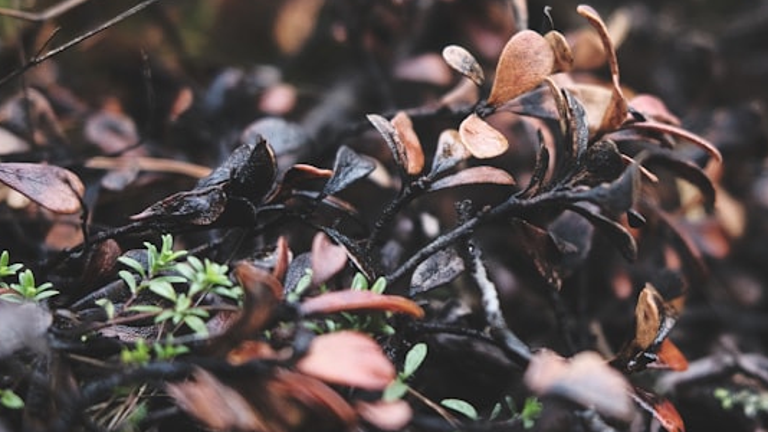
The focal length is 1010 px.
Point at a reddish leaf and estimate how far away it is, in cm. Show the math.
Location: (360, 303)
Edges: (302, 303), (420, 306)
Apparent size = √((420 − 302)² + (306 − 303)²) = 118 px
Real size ≈ 1.9 cm
Depth = focal length × real size / apparent size = 1010 × 1.9 / 118 = 16.3 cm
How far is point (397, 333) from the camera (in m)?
0.187
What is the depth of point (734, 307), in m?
0.254
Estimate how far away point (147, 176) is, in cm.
21.9
